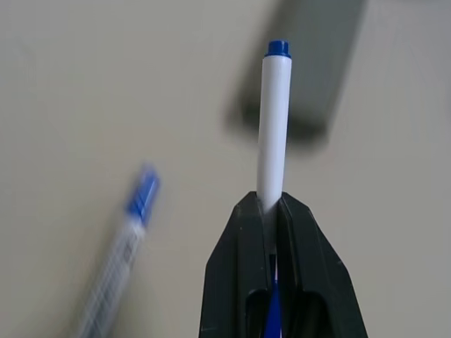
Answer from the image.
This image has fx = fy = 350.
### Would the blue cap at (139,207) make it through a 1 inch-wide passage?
yes

